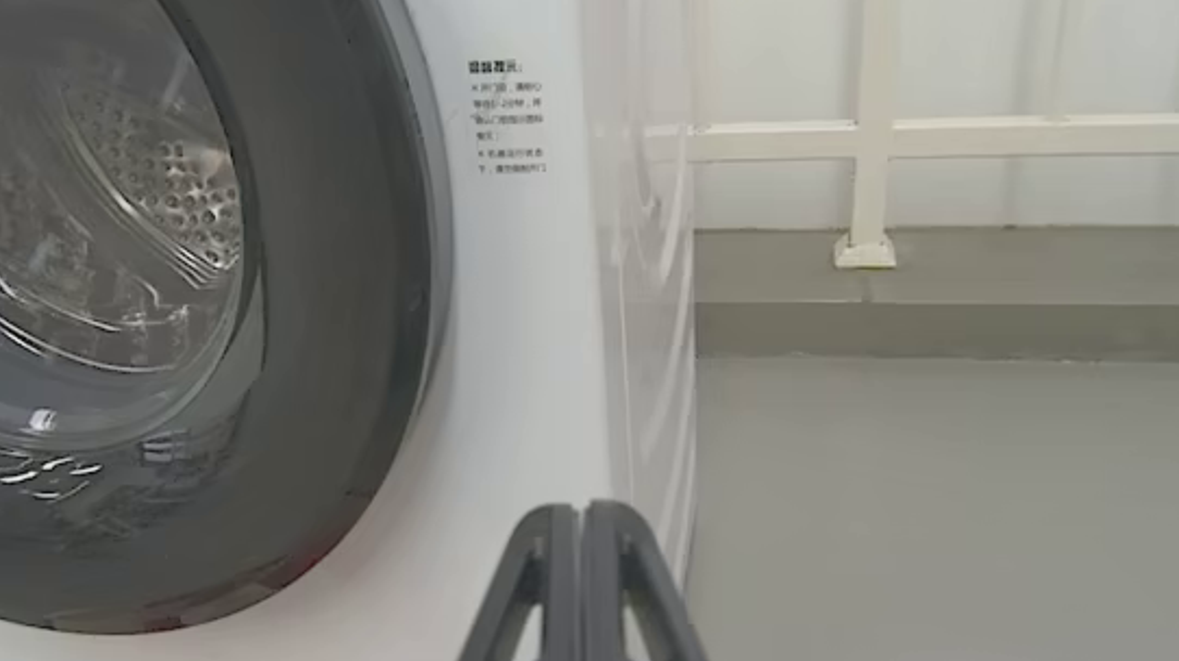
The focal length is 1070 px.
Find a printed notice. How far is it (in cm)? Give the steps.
Position in the image: (505, 94)
Opposite edges: (505, 60), (511, 175)
Span in pixels = sqrt((511 - 505)^2 + (175 - 60)^2) = 115 px
True span ≈ 4.6 cm
Distance = focal length * true span / span in pixels = 1070 * 4.6 / 115 = 42.8 cm
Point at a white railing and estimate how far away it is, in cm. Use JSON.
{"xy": [871, 138], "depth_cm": 124.2}
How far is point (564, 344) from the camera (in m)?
0.47
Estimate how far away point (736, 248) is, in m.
1.36
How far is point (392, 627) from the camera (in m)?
0.57
